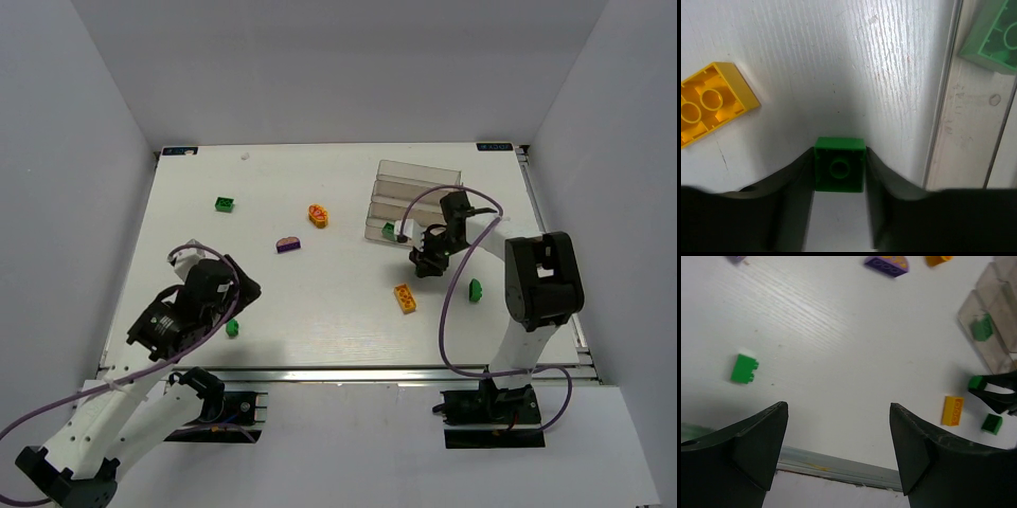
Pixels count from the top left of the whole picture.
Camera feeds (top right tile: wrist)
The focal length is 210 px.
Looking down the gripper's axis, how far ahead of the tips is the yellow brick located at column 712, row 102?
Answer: 0.7 cm
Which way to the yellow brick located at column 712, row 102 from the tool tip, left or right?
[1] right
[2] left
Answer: 2
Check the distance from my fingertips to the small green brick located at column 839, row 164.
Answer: 1.8 cm
